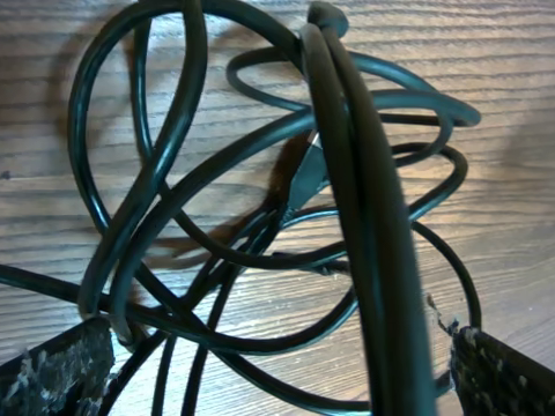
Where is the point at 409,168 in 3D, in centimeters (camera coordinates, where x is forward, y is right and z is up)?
(21.1, 7.5, 2.3)

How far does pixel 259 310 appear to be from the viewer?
201mm

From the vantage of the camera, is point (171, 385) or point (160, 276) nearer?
point (160, 276)

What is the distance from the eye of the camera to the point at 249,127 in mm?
162

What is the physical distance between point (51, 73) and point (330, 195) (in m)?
0.129

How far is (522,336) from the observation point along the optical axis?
0.355m

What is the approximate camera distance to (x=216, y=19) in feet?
0.462

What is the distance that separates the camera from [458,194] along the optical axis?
238 millimetres

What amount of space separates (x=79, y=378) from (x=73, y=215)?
0.260ft

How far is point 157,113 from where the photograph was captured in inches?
5.67

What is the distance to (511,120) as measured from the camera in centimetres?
23.5

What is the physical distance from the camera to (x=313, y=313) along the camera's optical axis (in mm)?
220

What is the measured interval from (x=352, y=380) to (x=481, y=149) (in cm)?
17.7

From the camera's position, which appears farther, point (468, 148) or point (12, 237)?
point (468, 148)

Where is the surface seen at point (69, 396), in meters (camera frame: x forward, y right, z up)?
(0.081, -0.044, -0.041)

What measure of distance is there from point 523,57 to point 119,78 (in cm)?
22.4

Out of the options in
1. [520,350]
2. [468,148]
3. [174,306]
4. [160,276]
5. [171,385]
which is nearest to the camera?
[174,306]

